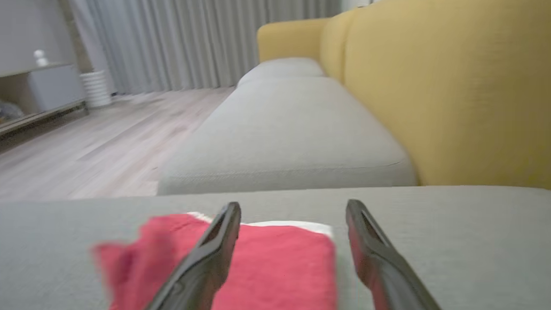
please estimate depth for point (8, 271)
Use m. 0.260 m
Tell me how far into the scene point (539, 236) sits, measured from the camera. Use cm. 24.2 cm
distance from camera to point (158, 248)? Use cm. 19.6 cm
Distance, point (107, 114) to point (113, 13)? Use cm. 150.8 cm
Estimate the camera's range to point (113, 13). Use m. 3.396 m
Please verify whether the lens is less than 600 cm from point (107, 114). yes
